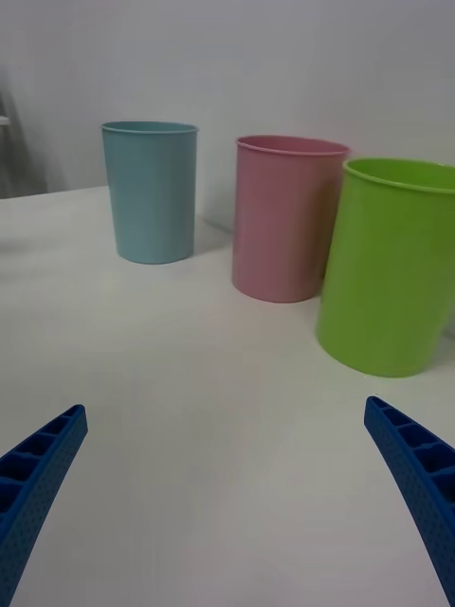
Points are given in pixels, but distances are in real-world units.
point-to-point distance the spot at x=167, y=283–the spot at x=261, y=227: 18.5 centimetres
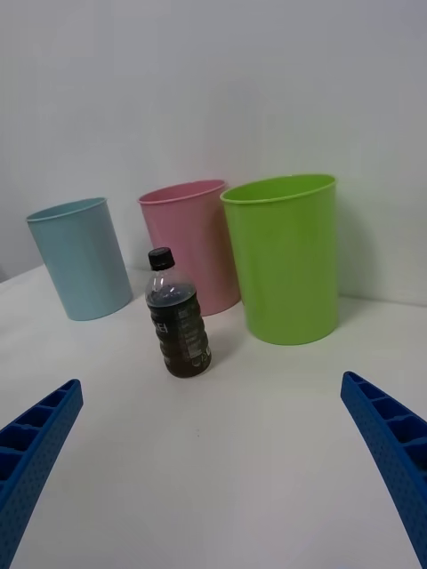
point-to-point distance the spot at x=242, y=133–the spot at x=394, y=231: 29.8 centimetres
